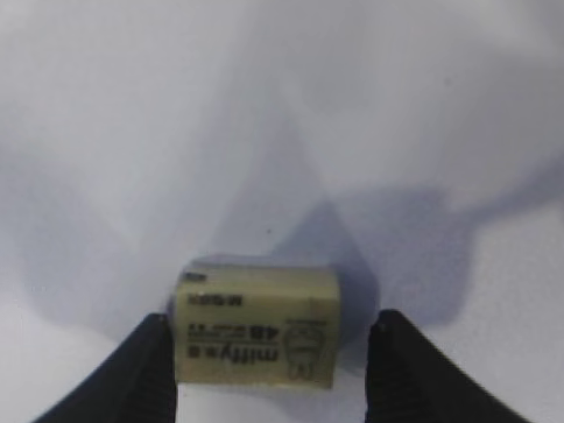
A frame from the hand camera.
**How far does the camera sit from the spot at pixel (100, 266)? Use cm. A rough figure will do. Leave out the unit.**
12

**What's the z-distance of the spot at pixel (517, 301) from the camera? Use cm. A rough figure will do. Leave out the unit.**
12

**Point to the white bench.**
(73, 91)

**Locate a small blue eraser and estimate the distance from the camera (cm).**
Small blue eraser not found

